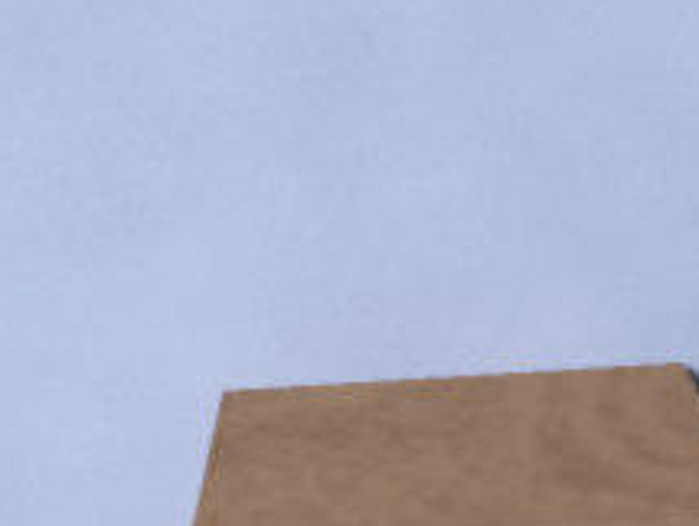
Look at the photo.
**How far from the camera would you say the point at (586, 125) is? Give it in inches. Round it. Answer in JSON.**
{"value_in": 5}

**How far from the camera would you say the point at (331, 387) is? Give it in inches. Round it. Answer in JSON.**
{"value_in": 6}

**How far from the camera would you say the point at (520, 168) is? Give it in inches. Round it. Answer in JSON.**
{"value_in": 5}

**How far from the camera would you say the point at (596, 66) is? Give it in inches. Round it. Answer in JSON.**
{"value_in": 5}

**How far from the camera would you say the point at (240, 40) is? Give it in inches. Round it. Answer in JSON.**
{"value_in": 5}

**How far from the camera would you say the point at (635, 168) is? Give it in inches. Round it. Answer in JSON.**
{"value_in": 5}

